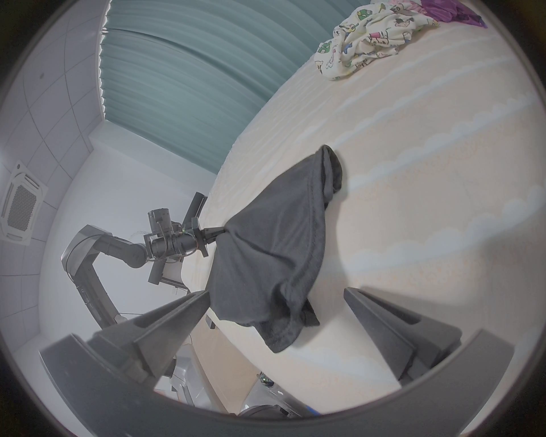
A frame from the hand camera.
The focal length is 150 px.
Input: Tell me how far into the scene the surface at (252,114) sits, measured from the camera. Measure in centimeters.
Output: 147 centimeters
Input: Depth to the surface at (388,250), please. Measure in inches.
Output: 3 inches
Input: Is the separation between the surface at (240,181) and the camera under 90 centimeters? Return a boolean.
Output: true
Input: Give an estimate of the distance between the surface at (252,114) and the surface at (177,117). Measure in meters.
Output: 1.09 meters
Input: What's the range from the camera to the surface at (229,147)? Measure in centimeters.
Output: 197 centimeters
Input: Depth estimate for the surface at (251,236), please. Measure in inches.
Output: 8 inches
